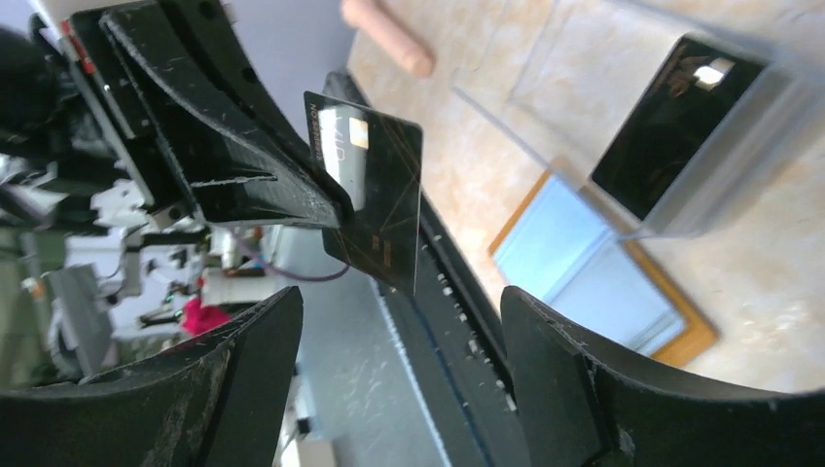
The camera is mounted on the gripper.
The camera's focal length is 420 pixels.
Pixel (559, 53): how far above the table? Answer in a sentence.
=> Relative to the table, the height of pixel (559, 53) is 0 mm.
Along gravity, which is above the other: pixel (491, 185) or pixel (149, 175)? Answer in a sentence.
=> Of pixel (491, 185) and pixel (149, 175), pixel (149, 175) is higher.
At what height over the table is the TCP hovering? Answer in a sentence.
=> The fingertips are 183 mm off the table.
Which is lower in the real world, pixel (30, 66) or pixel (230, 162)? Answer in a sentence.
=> The one that's lower is pixel (230, 162).
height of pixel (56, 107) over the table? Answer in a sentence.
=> Pixel (56, 107) is 306 mm above the table.
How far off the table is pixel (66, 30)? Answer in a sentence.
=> Pixel (66, 30) is 292 mm above the table.
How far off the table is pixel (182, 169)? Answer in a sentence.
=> Measured up from the table, pixel (182, 169) is at 249 mm.
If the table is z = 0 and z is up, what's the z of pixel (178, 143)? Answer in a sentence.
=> Measured up from the table, pixel (178, 143) is at 251 mm.
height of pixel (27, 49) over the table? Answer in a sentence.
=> Pixel (27, 49) is 316 mm above the table.
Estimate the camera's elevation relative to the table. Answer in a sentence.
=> The camera is 258 mm above the table.
